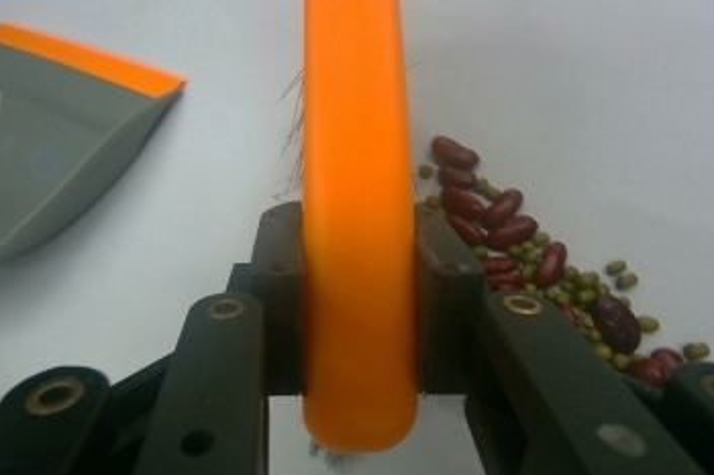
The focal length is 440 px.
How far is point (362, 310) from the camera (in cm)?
8.6
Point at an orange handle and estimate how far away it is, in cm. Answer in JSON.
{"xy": [360, 231], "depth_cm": 8.8}
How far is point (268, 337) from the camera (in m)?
0.081
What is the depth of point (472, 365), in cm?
8.0
